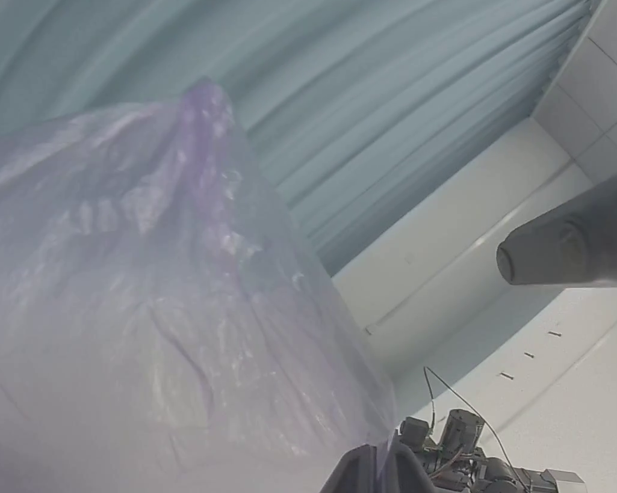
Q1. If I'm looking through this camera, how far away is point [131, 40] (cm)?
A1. 53.5cm

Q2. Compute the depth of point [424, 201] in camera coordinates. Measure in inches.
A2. 101.8in

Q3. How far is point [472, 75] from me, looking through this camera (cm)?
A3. 124.5cm

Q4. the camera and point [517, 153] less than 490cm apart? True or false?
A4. True

